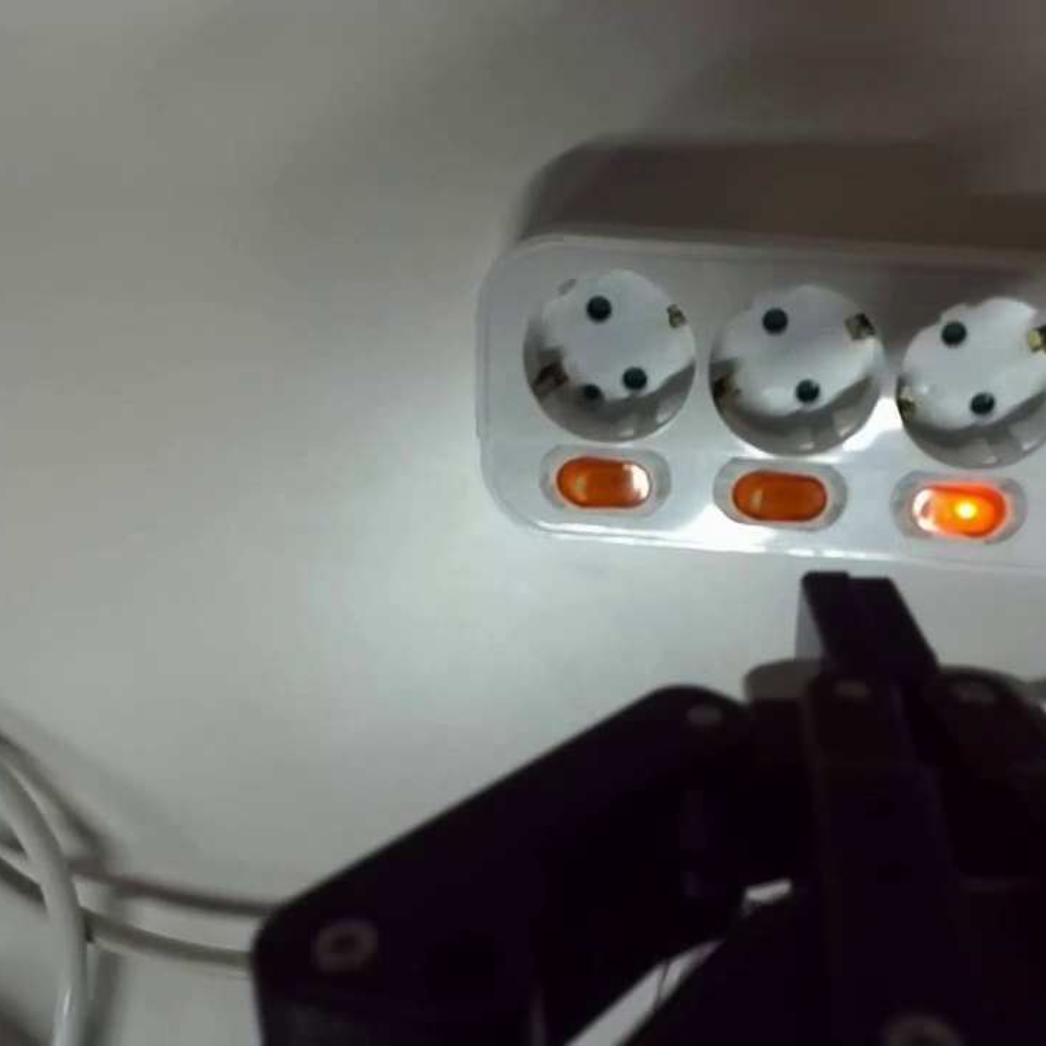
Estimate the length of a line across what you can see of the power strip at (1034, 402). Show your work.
Actual size ≈ 7.1 cm
Edges: (1022, 574), (1044, 269)
Apparent size = √((1044 − 1022)² + (574 − 269)²) = 306 px
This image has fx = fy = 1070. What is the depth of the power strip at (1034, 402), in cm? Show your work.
Distance from the camera = focal length × actual size / apparent size = 1070 × 7.1 / 306 = 24.8 cm
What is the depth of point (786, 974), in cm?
8.5
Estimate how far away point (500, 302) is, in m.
0.238
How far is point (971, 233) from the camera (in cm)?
27.1
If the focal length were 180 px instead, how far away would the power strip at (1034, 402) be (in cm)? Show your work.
Distance from the camera = focal length × actual size / apparent size = 180 × 7.1 / 306 = 4.2 cm
